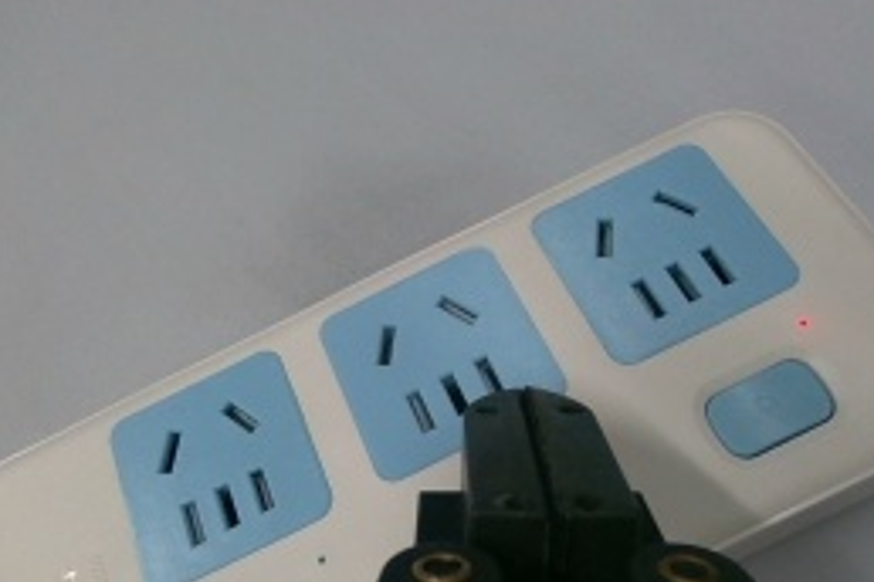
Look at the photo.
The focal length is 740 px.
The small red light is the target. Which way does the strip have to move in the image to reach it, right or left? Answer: Right.
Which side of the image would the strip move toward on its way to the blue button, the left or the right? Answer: Right.
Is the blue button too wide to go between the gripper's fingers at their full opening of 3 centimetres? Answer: No.
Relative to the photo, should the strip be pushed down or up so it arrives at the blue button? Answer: Up.
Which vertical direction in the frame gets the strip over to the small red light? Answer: Up.
